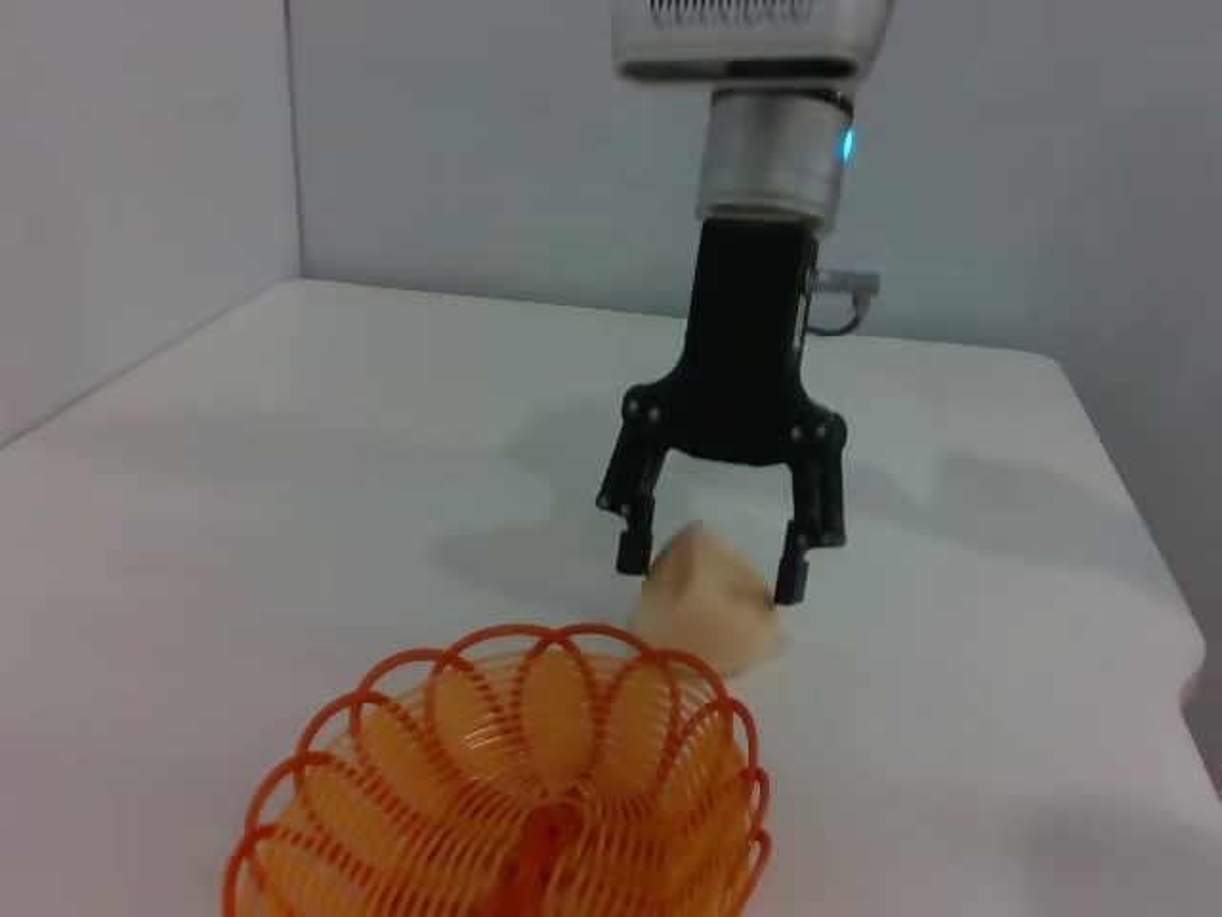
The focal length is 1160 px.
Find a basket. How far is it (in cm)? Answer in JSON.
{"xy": [554, 765], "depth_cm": 36.4}
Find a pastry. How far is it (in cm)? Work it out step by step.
Location: (711, 608)
Endpoints: (649, 571), (782, 634)
Size in pixels = sqrt((782 - 649)**2 + (634 - 571)**2) = 147 px
True size ~ 5.8 cm
Distance = focal length * true size / size in pixels = 1160 * 5.8 / 147 = 45.8 cm
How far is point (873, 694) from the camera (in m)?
0.454
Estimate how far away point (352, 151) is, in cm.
86.1
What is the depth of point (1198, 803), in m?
0.409
